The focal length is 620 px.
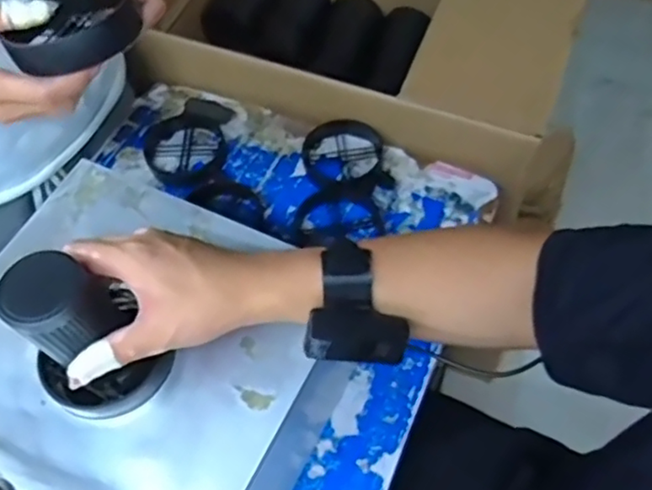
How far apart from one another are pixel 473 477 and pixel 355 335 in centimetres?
30.4

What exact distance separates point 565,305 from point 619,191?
148.3cm

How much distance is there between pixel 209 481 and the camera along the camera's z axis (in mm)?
455

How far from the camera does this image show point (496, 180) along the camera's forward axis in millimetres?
757

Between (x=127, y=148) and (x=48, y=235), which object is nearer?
(x=48, y=235)

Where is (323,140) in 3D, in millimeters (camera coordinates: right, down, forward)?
(-3, -134, 808)

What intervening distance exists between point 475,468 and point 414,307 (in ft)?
0.896

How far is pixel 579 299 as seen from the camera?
1.332ft

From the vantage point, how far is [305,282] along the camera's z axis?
43.7cm

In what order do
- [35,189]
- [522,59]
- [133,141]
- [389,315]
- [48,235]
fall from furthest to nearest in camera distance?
[522,59] → [133,141] → [35,189] → [48,235] → [389,315]

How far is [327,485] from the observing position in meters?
0.591

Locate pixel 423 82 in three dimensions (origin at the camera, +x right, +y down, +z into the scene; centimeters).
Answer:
(19.2, -31.9, 122.3)

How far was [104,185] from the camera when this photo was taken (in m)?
0.591

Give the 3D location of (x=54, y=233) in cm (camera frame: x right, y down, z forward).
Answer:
(-23.8, -1.0, 56.3)

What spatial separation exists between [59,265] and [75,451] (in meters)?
0.153

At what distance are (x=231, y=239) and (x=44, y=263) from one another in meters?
0.175

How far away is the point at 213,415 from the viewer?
1.558 ft

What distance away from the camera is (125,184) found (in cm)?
59.0

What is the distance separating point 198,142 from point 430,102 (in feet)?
1.938

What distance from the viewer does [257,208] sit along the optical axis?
30.00 inches

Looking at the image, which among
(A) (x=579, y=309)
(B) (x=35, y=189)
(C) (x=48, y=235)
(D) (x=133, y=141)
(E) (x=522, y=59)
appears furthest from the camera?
(E) (x=522, y=59)

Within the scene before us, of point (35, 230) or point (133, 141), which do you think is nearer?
point (35, 230)
